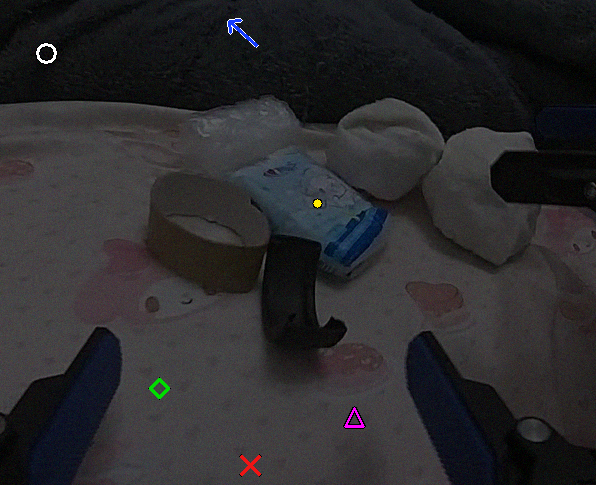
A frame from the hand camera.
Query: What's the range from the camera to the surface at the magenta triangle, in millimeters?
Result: The depth is 145mm.
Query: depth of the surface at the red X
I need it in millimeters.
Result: About 126mm.
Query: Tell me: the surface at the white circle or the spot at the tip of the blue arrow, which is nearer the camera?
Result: I'd say the surface at the white circle.
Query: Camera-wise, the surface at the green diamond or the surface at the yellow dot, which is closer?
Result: The surface at the green diamond, it seems.
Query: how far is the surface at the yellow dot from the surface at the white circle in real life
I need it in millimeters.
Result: Looks like 180mm.
